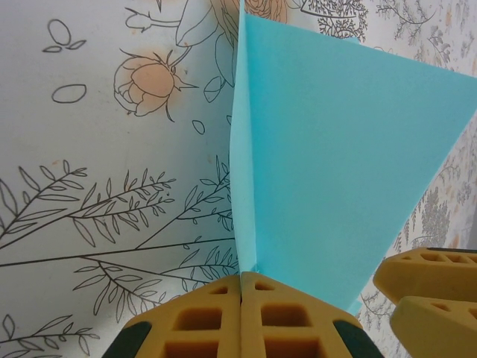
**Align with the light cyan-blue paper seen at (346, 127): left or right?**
right

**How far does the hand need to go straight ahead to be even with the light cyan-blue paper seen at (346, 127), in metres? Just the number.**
0.042

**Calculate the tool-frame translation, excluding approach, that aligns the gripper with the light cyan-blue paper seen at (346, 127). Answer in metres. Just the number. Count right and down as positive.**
(0.041, -0.041)

